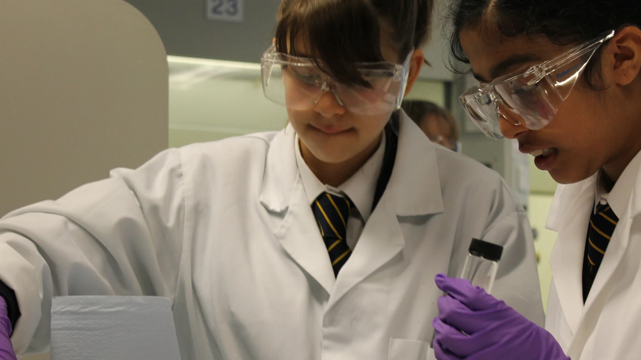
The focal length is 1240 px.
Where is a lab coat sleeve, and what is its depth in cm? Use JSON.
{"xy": [88, 243], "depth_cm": 145.5}
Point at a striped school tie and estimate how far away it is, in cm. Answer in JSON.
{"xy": [597, 242], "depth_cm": 131.0}
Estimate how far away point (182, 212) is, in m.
1.526
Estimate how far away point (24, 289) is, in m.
1.335
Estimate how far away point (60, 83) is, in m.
1.897
